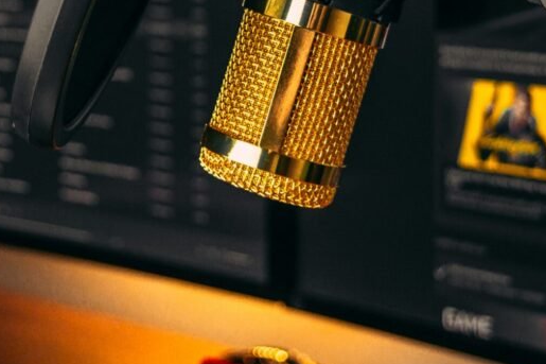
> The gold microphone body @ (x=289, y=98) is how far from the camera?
66.8 centimeters
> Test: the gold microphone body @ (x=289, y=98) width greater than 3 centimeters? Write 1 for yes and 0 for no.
1
